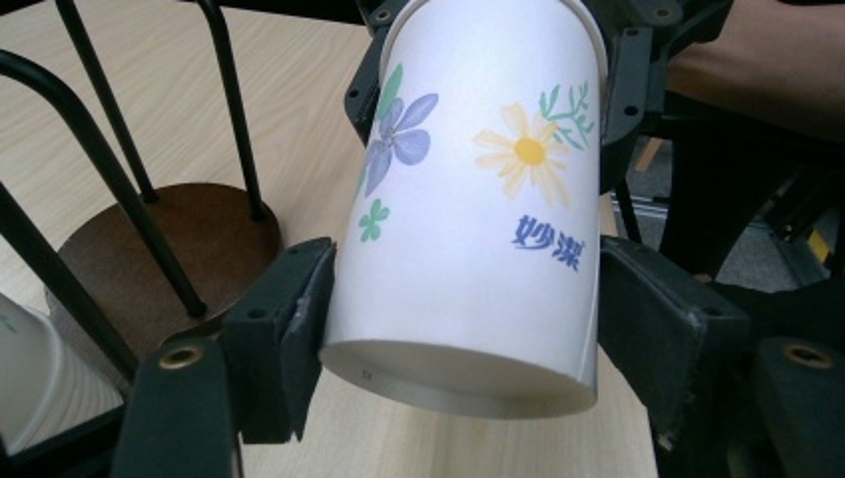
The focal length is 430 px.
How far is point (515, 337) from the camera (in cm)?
6.0
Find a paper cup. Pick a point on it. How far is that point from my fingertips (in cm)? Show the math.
Where the fingertips would meet: at (459, 268), depth ~ 11.4 cm
Paper cup: at (461, 323), depth ~ 6.0 cm
Ahead = object depth - fingertip depth = 6.0 - 11.4 = -5.4 cm
Right of the fingertips ~ -0.4 cm
Down from the fingertips ~ 0.4 cm
Distance = sqrt(ahead**2 + right**2 + down**2) = sqrt((-5.4)**2 + (-0.4)**2 + 0.4**2) = 5.4 cm
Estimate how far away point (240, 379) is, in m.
0.065
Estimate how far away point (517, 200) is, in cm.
6.7
